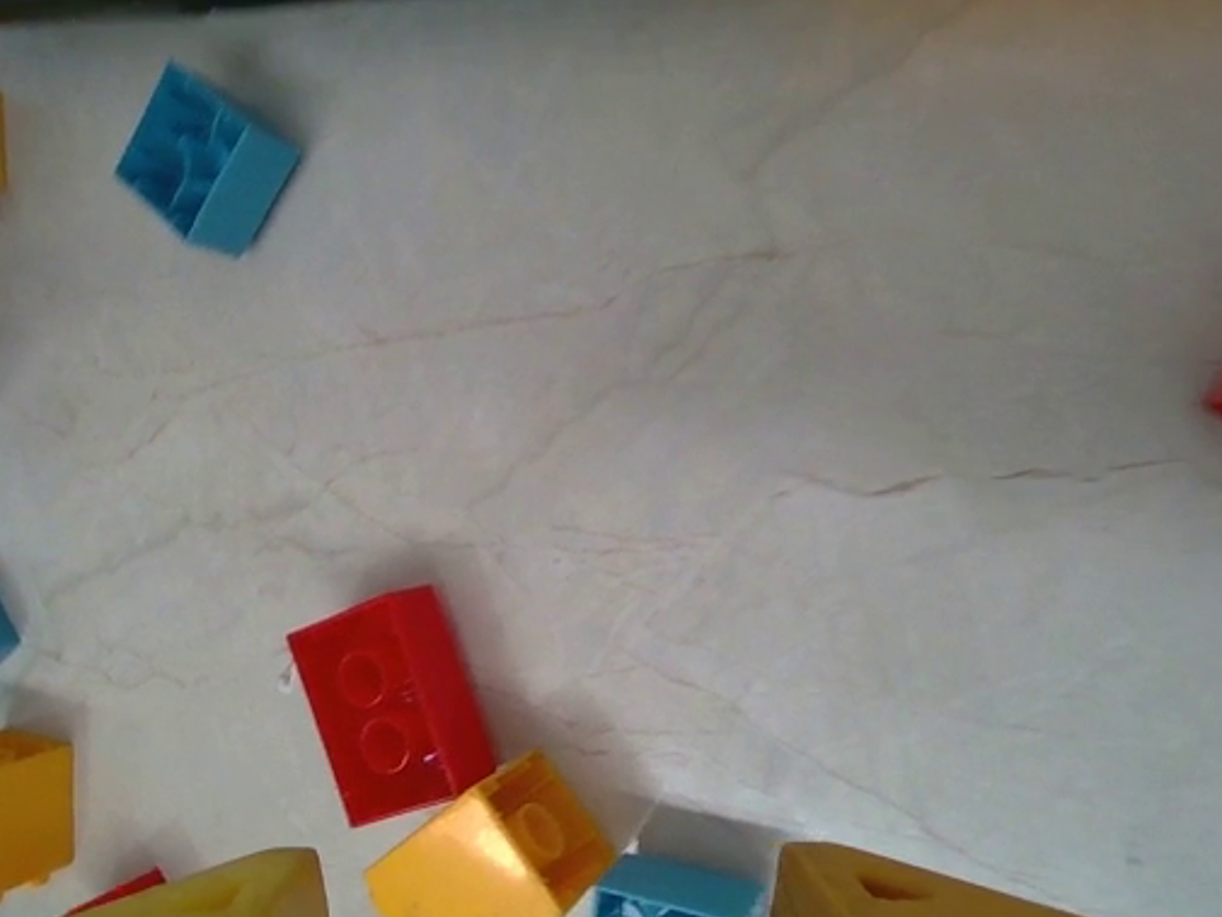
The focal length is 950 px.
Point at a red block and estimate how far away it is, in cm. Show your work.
Pixel: (383, 676)
Opposite edges: (320, 730), (468, 679)
Apparent size = √((468 − 320)² + (730 − 679)²) = 157 px
Actual size ≈ 3.6 cm
Distance = focal length × actual size / apparent size = 950 × 3.6 / 157 = 21.8 cm
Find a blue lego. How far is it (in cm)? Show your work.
Pixel: (206, 163)
Opposite edges: (140, 124), (269, 209)
Apparent size = √((269 − 140)² + (209 − 124)²) = 154 px
Actual size ≈ 3.8 cm
Distance = focal length × actual size / apparent size = 950 × 3.8 / 154 = 23.4 cm
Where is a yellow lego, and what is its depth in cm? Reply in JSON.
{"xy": [490, 874], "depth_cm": 19.5}
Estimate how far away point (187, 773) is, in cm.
27.1
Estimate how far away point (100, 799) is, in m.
0.287
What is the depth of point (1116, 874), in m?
0.175
